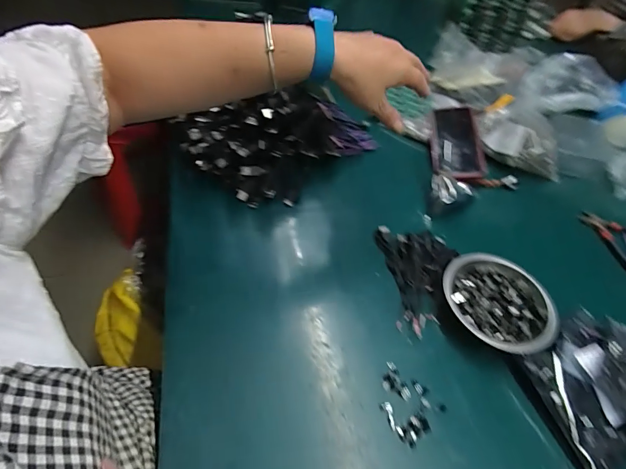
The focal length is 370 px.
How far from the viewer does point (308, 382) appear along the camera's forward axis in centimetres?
39.1

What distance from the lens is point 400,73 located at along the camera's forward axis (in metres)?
0.39

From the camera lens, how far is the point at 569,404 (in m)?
0.38

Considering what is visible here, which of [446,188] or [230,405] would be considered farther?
[446,188]

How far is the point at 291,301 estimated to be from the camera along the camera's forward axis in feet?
1.49

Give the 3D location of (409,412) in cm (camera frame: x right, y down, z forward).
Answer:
(10.0, 18.5, 38.1)

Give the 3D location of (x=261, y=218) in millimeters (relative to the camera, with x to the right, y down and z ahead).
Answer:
(-75, -24, 537)

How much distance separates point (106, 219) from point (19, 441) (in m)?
1.18

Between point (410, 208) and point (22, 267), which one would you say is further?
point (410, 208)

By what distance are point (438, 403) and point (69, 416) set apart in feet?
1.10

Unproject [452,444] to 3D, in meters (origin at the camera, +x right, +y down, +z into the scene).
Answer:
(0.138, 0.210, 0.365)

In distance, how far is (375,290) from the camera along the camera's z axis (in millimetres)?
480

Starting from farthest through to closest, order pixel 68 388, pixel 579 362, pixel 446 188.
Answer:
pixel 446 188 → pixel 579 362 → pixel 68 388

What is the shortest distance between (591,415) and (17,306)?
53.0 centimetres

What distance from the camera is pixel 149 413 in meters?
0.39

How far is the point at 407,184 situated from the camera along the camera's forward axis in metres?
0.69

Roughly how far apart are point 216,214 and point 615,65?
91.7 cm

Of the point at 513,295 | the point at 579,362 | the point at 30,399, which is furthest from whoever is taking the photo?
the point at 513,295

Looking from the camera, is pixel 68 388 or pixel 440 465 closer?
pixel 68 388

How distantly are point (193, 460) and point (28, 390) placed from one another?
0.17 meters

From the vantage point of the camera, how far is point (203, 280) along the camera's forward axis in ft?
1.51

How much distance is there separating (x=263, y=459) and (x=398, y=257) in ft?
0.96

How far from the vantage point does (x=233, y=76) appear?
34.5 cm
